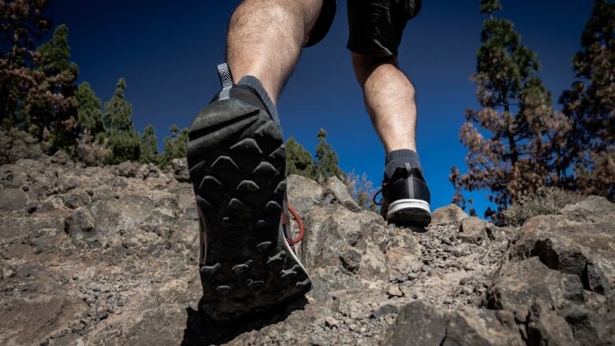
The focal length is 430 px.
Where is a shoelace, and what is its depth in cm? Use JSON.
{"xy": [299, 225], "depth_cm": 63.3}
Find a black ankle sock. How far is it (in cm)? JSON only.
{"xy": [261, 94], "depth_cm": 48.4}
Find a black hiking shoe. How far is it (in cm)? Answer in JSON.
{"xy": [242, 206], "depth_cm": 44.3}
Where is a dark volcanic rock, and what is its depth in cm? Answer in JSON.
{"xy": [449, 215], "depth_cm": 103.2}
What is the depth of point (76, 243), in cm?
90.4
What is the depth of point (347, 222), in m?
0.710
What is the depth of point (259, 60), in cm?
52.3
